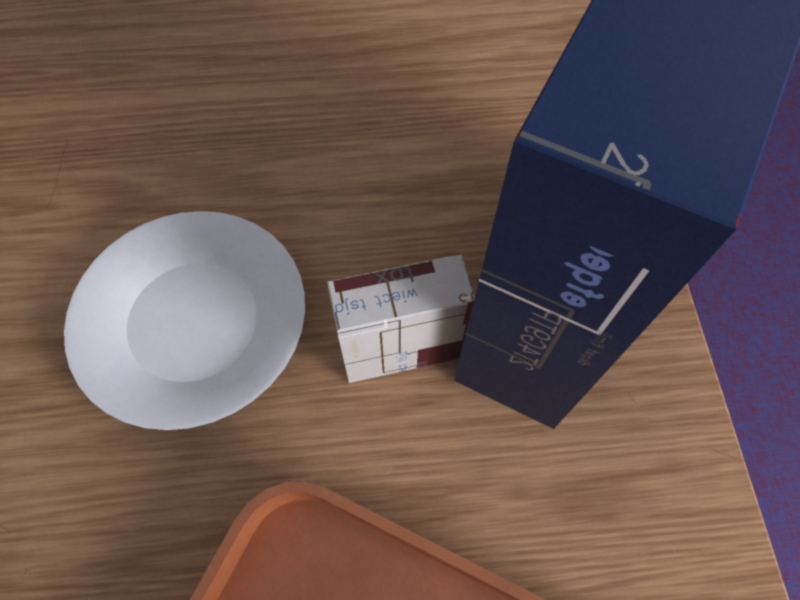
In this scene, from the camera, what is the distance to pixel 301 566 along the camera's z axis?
33.0 cm

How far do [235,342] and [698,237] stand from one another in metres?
0.28

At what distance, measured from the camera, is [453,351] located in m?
0.37

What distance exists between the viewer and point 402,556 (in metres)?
0.33

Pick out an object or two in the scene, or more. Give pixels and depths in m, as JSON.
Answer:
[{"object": "box", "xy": [621, 188], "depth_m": 0.174}]

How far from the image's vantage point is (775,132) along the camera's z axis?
1282mm

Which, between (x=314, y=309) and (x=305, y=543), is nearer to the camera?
(x=305, y=543)

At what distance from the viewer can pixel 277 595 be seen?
1.064 feet

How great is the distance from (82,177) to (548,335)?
1.128 feet

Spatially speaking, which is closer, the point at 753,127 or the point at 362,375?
the point at 753,127

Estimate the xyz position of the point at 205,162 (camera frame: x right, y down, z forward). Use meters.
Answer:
(-0.136, -0.096, 0.444)

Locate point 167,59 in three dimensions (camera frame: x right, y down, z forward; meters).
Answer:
(-0.177, -0.183, 0.484)

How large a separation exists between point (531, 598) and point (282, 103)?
1.187 ft

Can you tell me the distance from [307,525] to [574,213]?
231 mm

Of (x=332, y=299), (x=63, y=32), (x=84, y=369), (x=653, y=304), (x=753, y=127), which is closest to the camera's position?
(x=753, y=127)

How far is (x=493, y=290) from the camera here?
0.26 meters

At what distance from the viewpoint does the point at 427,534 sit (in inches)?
13.38

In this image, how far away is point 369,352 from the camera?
0.34 meters
